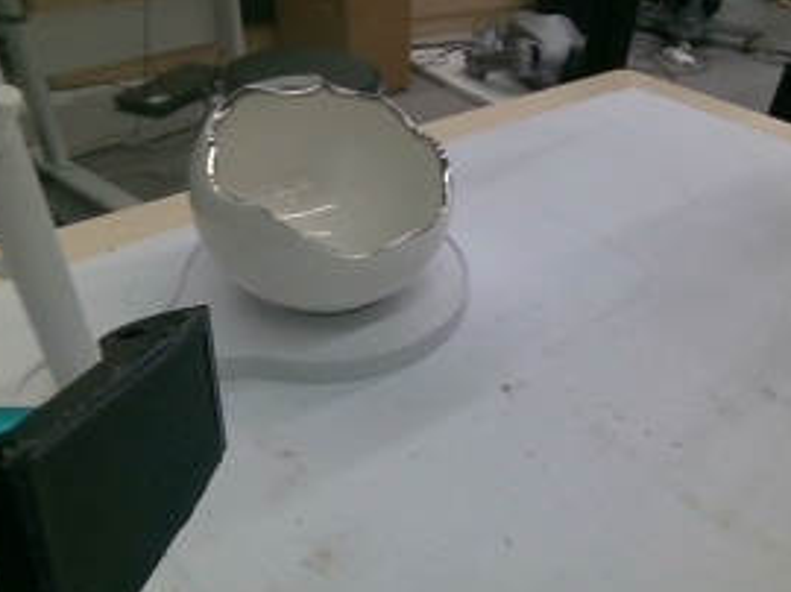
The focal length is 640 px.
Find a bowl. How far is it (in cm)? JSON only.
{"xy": [320, 218], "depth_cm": 38.1}
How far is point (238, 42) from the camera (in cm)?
192.0
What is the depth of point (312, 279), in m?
0.303
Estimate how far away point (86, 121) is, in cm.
207.4
